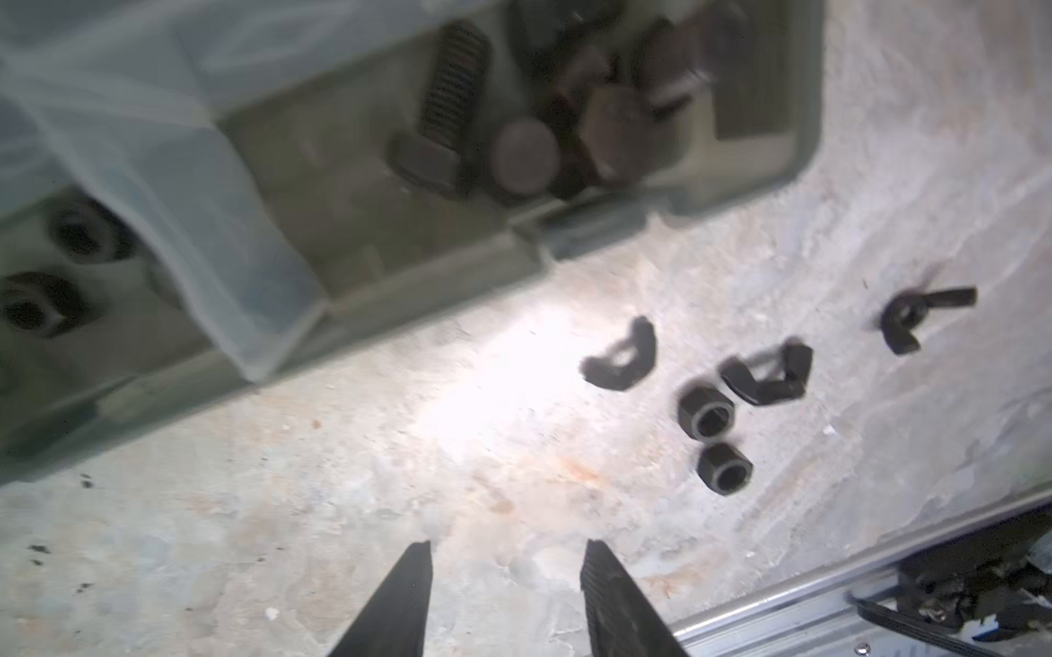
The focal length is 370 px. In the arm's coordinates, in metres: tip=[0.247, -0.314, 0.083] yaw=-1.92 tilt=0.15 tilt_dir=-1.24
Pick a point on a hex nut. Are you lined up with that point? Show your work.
Hex nut: pixel (707, 409)
Spot straight below the gripper: (492, 402)
Error right in the image ≈ 0.098 m
Error up in the image ≈ -0.006 m
Image right, in the arm's axes = (cos(yaw), sin(yaw)) = (cos(-1.92), sin(-1.92)) = (-0.342, -0.940)
Image up, in the arm's axes = (-sin(yaw), cos(yaw)) = (0.940, -0.342)
Move = error right · image right + error up · image up = 0.098 · (-0.342, -0.940) + (-0.006) · (0.940, -0.342) = (-0.039, -0.090) m
New position = tip + move = (0.247, -0.314) + (-0.039, -0.090) = (0.208, -0.404) m
Distance to move = √((-0.039)² + (-0.090)²) = 0.098 m
Lined up (within 0.02 m)? 0.098 ≥ 0.02, so no
